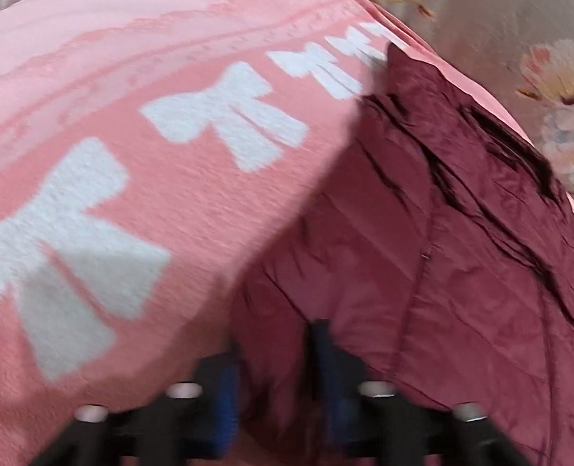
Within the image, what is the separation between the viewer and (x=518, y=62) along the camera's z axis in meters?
0.411

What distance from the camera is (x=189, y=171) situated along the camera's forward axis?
0.533 ft

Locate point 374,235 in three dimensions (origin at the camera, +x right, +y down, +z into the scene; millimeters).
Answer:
(49, 1, 171)

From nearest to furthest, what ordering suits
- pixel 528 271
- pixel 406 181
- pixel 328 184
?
pixel 328 184
pixel 406 181
pixel 528 271

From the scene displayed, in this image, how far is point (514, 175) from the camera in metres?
0.326

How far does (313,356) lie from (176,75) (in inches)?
8.21

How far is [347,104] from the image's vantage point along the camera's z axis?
0.280m

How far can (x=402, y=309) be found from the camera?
15.1 cm

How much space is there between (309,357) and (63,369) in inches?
3.78

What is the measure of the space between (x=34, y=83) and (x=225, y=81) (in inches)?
5.76

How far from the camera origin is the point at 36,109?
140mm

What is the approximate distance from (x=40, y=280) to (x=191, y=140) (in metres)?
0.114

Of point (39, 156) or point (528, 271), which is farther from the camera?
point (528, 271)

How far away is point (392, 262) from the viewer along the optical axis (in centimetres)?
16.5

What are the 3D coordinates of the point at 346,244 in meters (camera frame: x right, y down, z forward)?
(0.030, 0.006, 0.158)

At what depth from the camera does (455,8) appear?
410 millimetres

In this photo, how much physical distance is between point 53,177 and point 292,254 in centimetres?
12.8

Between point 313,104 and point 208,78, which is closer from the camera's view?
point 208,78

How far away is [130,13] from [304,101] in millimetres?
211

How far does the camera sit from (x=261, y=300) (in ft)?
0.409

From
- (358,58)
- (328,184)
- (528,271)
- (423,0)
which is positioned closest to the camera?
(328,184)

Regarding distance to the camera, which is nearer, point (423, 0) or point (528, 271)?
point (528, 271)

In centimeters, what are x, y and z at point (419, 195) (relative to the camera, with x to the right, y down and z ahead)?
(9.4, -2.7, 21.1)
